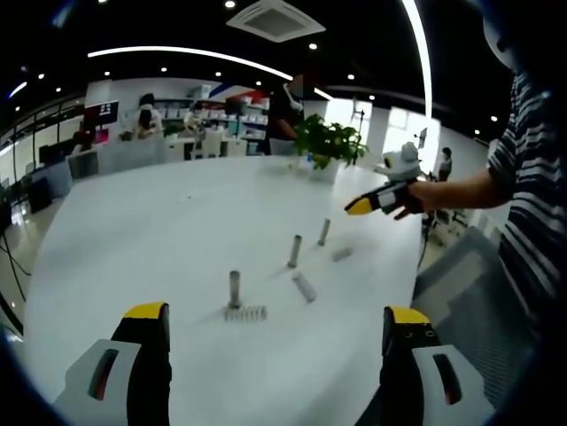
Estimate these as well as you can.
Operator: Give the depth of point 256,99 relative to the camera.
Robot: approx. 480.6 centimetres
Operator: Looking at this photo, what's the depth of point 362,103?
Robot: approx. 415.0 centimetres
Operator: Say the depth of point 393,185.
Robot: approx. 33.4 centimetres
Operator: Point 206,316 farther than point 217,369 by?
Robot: approx. 5.9 centimetres
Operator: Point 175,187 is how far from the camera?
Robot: approx. 57.7 centimetres
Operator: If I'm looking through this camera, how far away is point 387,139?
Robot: approx. 399.0 centimetres
